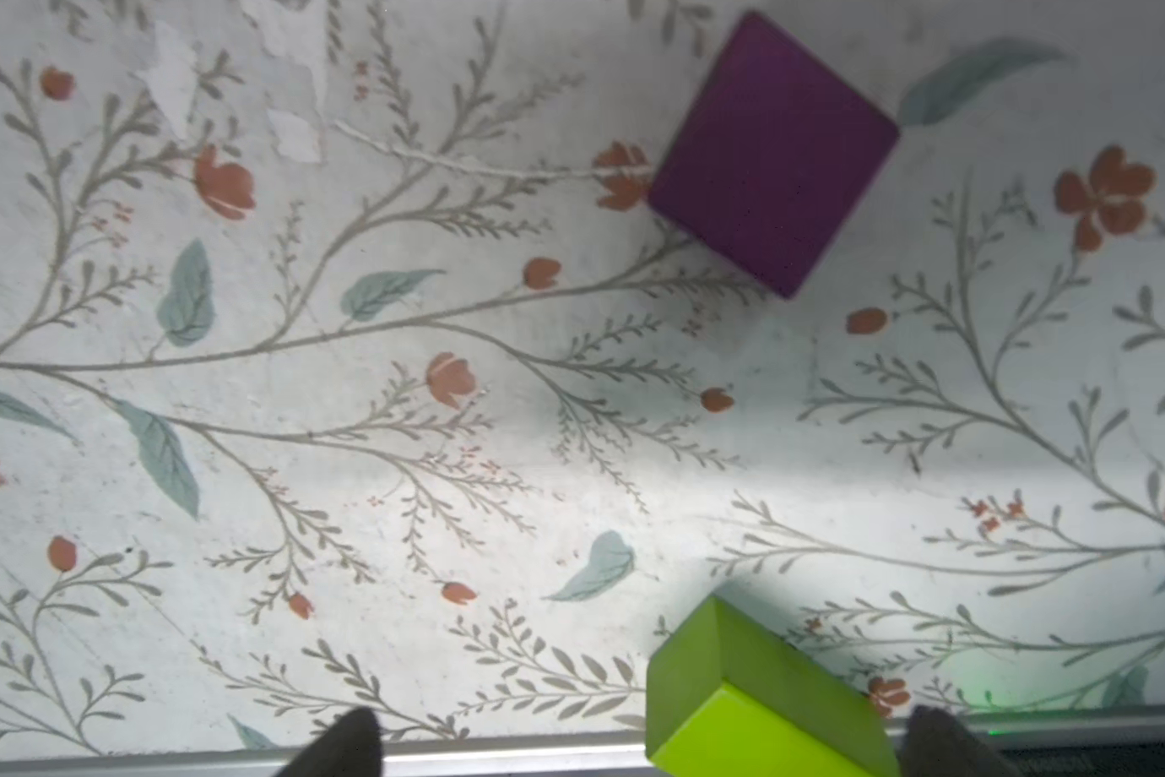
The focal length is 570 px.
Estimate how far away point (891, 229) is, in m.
0.12
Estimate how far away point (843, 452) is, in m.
0.14
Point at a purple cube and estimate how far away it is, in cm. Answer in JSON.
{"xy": [772, 153], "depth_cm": 8.7}
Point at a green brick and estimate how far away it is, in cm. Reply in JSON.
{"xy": [772, 737], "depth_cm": 13.3}
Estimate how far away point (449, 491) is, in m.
0.14
